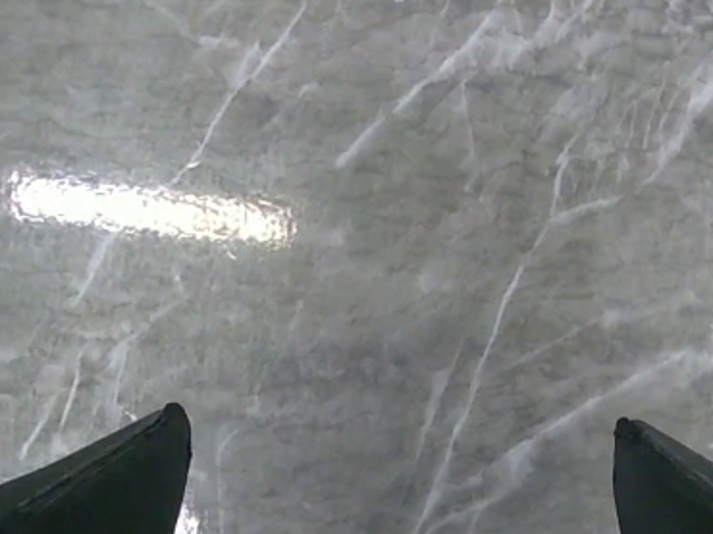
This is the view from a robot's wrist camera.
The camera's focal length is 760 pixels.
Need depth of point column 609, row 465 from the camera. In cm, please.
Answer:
28.6
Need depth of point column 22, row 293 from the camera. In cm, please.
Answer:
26.7
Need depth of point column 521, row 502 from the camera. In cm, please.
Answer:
28.2
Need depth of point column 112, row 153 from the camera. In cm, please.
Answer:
27.2
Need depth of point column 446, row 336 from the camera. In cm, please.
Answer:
28.1
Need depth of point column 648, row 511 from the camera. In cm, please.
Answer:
11.8
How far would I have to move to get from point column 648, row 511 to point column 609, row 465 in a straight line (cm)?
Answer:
18.0
